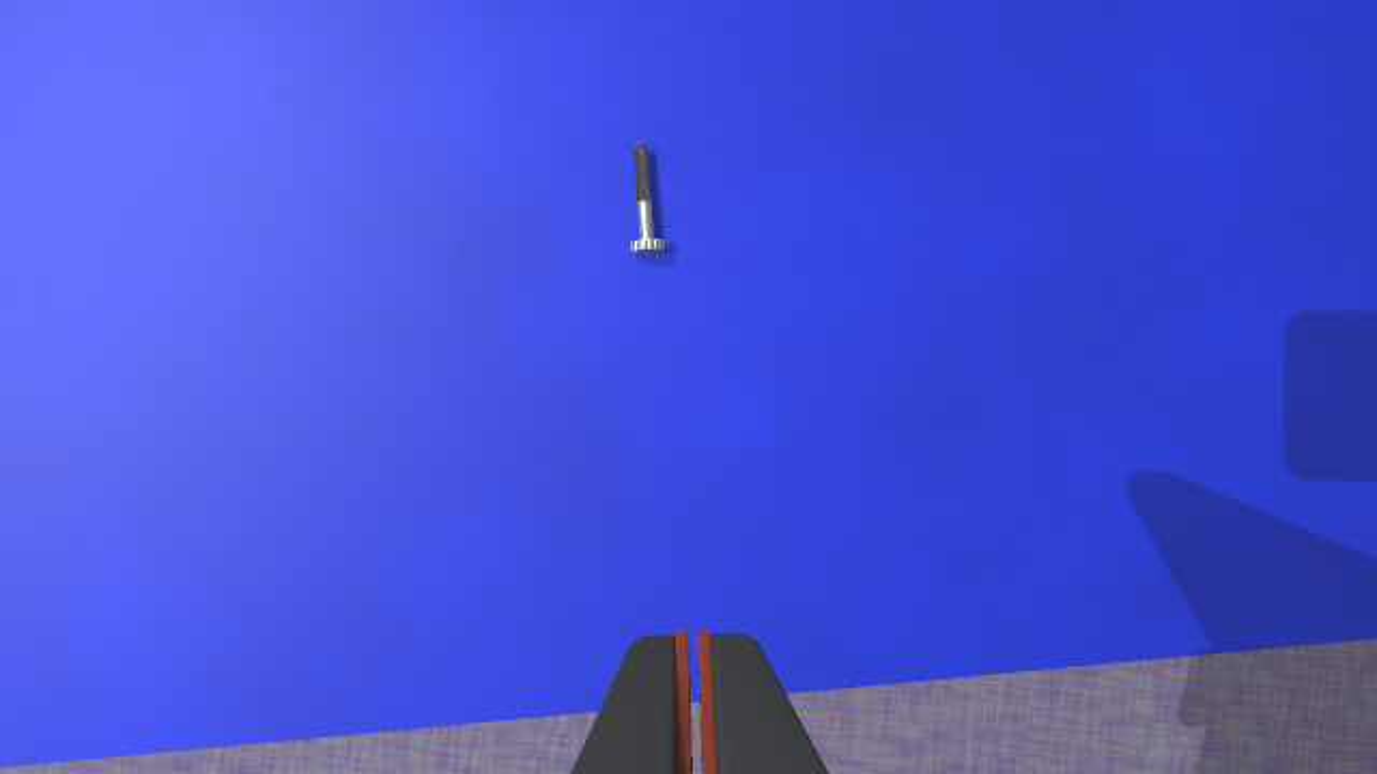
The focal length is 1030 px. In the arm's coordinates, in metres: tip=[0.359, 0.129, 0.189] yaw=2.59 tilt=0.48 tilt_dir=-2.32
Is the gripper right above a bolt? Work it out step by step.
Bolt: pixel (644, 205)
Going straight down, the gripper lands at: (614, 476)
Offset right in the picture ≈ 0.010 m
Offset up in the picture ≈ 0.075 m
Picture right, in the arm's axes = (cos(yaw), sin(yaw)) = (cos(2.59), sin(2.59)) = (-0.852, 0.524)
Picture up, in the arm's axes = (-sin(yaw), cos(yaw)) = (-0.524, -0.852)
Move = offset right × picture right + offset up × picture up = 0.010 × (-0.852, 0.524) + 0.075 × (-0.524, -0.852) = (-0.048, -0.059) m
Goal = tip + move = (0.359, 0.129) + (-0.048, -0.059) = (0.311, 0.070) m
Distance to move = √((-0.048)² + (-0.059)²) = 0.076 m
Lined up (within 0.02 m)? 0.076 ≥ 0.02, so no
